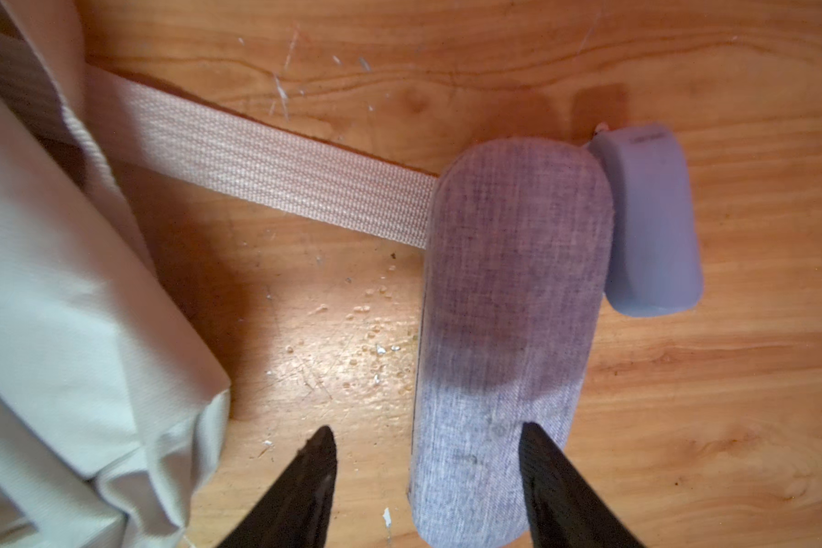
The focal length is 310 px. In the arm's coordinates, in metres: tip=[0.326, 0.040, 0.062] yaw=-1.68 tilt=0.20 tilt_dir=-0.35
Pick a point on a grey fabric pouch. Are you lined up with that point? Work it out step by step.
Grey fabric pouch: pixel (520, 228)
Spot straight below the gripper: (424, 406)
Gap right in the image ≈ 0.028 m
Gap up in the image ≈ 0.059 m
Image right, in the arm's axes = (cos(yaw), sin(yaw)) = (cos(-1.68), sin(-1.68)) = (-0.109, -0.994)
Image up, in the arm's axes = (-sin(yaw), cos(yaw)) = (0.994, -0.109)
Move = gap right * image right + gap up * image up = 0.028 * (-0.109, -0.994) + 0.059 * (0.994, -0.109) = (0.056, -0.034) m
Target = tip + move = (0.326, 0.040) + (0.056, -0.034) = (0.382, 0.006) m
Length of the move = sqrt(0.056^2 + (-0.034)^2) = 0.066 m
Lined up (within 0.02 m)? 0.066 >= 0.02, so no
